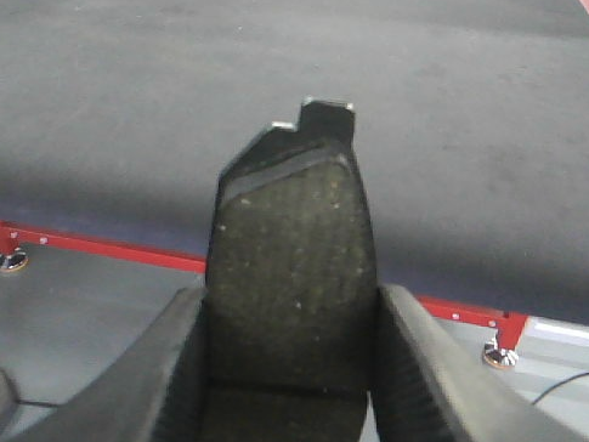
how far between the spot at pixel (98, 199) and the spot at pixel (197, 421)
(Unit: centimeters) About 54.8cm apart.
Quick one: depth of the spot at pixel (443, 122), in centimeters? Somewhere near 73.6cm.
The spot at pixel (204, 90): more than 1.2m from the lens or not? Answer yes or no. no
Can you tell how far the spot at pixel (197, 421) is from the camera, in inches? 4.4in or so.
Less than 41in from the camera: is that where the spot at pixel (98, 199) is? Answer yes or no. yes
